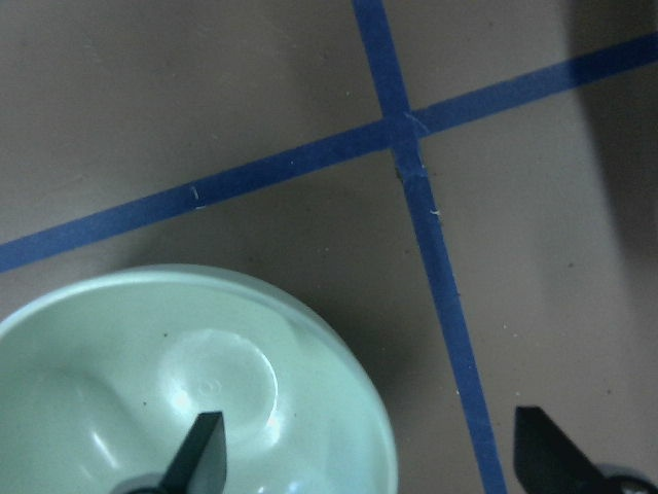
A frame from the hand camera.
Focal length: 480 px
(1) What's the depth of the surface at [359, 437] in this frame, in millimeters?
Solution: 157mm
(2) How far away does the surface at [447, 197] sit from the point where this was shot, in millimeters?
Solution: 180mm
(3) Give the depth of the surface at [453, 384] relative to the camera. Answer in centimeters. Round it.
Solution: 20cm
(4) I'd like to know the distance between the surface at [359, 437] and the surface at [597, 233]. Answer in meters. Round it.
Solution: 0.12m
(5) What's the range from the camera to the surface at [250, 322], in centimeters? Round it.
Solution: 17cm
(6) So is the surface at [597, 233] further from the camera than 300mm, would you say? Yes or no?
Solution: No
